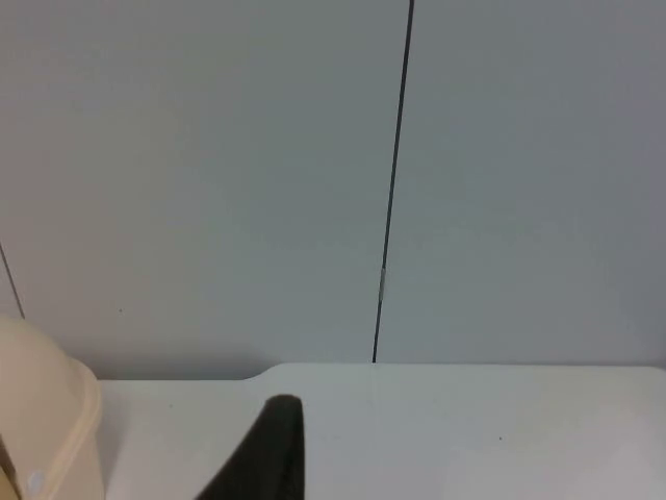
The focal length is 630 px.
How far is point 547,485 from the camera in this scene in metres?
0.638

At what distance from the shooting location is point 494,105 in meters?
0.563

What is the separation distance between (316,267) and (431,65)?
0.240m

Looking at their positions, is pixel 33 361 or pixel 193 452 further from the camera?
pixel 193 452

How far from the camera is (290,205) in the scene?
623 mm

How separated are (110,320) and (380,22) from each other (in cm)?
43.2

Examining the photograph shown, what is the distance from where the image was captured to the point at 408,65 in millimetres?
537

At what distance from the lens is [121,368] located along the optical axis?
0.762m

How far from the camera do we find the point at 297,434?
96 millimetres

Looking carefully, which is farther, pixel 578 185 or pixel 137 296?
pixel 137 296

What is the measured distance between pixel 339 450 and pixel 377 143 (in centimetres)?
31.7

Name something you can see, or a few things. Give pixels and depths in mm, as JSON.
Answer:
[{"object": "box", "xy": [47, 417], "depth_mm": 476}]

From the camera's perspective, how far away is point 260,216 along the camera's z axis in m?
0.630

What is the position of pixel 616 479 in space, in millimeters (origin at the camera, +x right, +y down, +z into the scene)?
(288, 214, 647)

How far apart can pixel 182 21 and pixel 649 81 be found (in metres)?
0.398

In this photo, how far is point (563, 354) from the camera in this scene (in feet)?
2.529

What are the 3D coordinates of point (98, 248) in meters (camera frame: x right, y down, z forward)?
(-0.238, -0.020, 0.650)

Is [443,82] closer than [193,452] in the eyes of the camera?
Yes
